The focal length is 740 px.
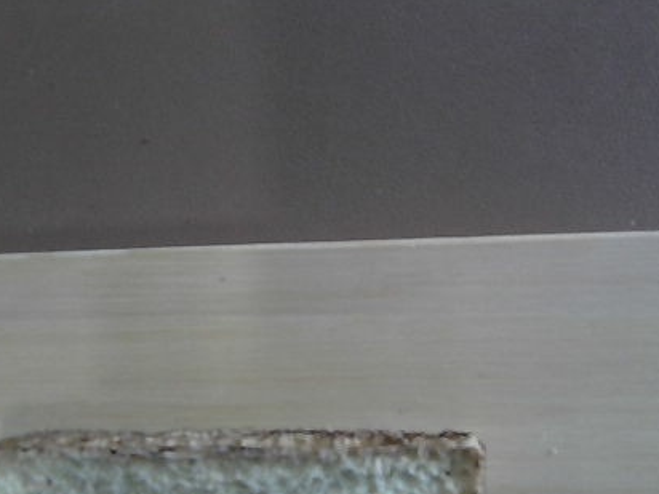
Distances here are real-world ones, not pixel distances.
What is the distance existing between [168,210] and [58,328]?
3.9cm

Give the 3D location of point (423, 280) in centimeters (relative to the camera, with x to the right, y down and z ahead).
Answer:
(2.1, 0.8, 16.5)

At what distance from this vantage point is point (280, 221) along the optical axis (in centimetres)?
18.3

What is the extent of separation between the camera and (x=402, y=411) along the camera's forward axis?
16.3 cm

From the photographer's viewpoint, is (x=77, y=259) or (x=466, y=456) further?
(x=77, y=259)

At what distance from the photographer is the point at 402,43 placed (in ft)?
0.596

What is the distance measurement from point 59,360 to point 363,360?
0.072 m

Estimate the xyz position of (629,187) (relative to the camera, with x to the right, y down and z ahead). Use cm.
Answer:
(7.0, -1.4, 17.0)

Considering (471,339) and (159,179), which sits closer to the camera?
(471,339)

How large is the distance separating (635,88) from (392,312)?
78 millimetres

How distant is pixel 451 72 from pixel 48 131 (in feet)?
0.339

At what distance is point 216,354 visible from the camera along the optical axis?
0.560 ft

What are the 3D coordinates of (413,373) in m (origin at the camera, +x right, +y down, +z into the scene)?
(0.019, 0.028, 0.163)

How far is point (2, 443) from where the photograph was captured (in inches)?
6.85

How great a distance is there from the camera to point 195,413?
170 mm

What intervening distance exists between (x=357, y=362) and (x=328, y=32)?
81 millimetres

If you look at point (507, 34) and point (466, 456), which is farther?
point (507, 34)

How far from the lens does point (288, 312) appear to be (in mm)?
169

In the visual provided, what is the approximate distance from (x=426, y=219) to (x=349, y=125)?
1.18 inches

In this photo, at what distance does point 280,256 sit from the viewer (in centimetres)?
17.1

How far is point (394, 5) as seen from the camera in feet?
0.599
